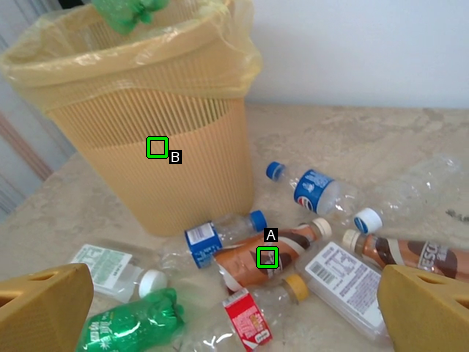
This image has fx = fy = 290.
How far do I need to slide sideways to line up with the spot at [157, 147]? 8.8 centimeters to the left
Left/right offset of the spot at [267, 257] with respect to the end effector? 4.0 centimeters to the right
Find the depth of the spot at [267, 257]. 35.1 centimeters
